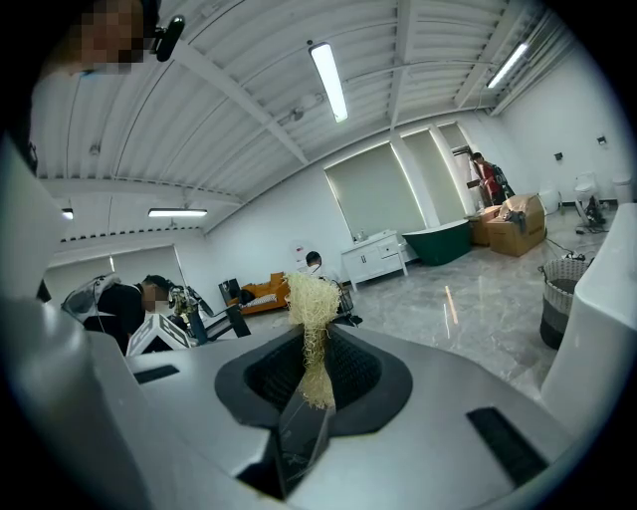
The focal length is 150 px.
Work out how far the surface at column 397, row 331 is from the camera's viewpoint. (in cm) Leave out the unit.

123.3

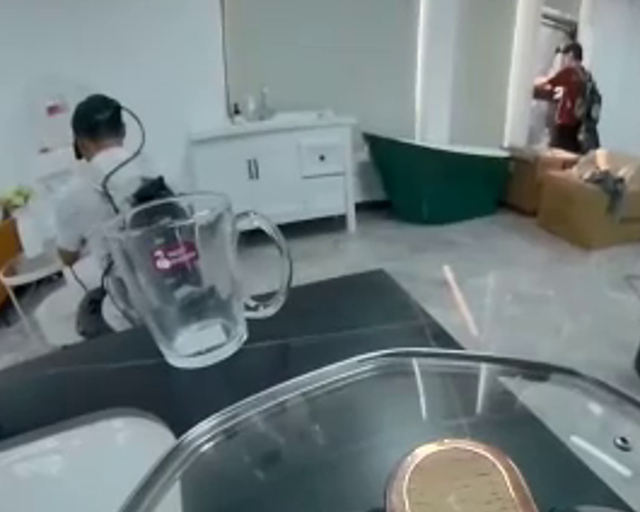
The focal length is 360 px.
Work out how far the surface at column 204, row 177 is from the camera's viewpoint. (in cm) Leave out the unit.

234.6

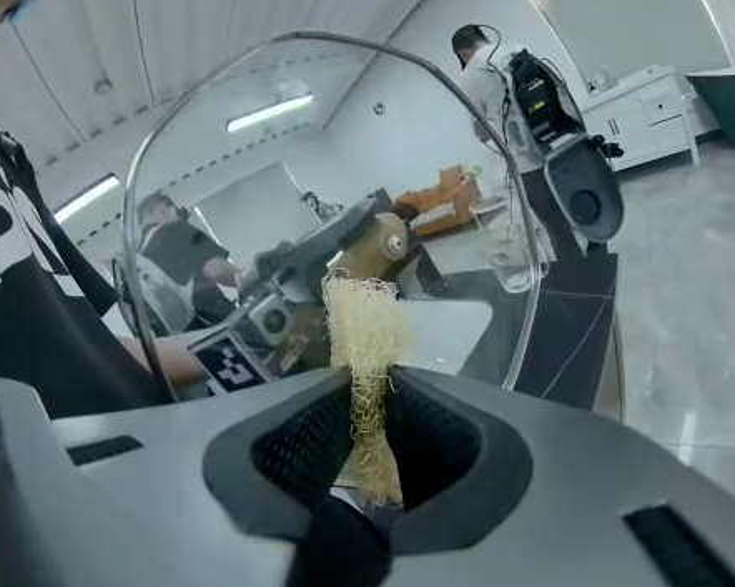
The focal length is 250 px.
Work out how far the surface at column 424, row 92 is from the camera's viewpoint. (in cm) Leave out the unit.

241.5

